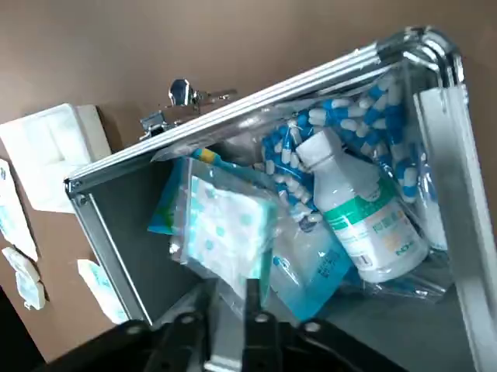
1. Work out how much the end effector should move sideways and vertically to point at the first-aid kit at (x=117, y=233). Use mm. Use signs: + is right and down.
(-100, -6)
2. What's the left-right, up-down, front-back correction to get the jaws on the dotted packet at (x=221, y=233)? Use mm. Positive means right and down and forward.
(-10, -19, 43)
3. Tell me how much farther the gripper must advance to line up with the first-aid kit at (x=117, y=233). Use mm.
91
